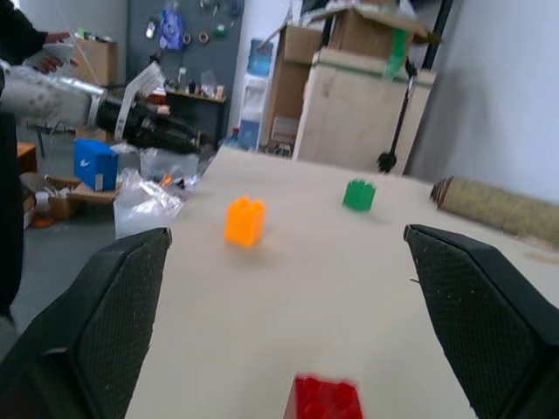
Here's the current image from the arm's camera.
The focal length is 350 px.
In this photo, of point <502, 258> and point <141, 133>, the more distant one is point <141, 133>.
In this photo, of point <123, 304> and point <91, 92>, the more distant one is point <91, 92>.
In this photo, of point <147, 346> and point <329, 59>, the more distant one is point <329, 59>.
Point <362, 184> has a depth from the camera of 0.533 meters.
